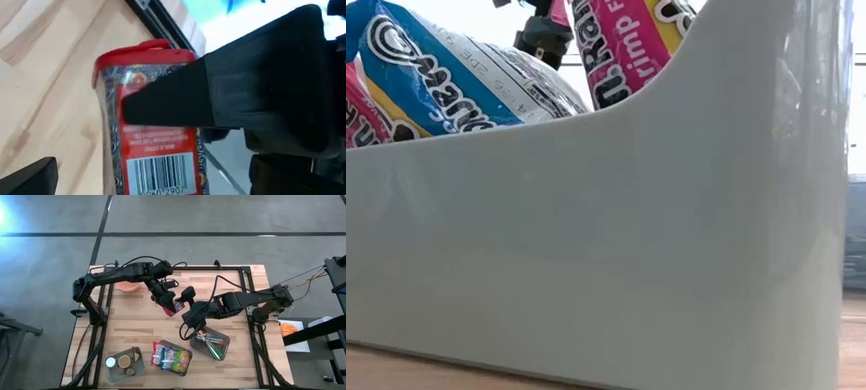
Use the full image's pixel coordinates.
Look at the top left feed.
1. Where along the depth axis is the tin located at (157, 146), counting from the camera in millimeters? Reply in plain English.
Somewhere near 115 mm.
2. If the end effector should aim straight at the tin located at (157, 146), what in-plane move is needed in millimeters? Reply in plain English.
1 mm left and 6 mm up, roughly.
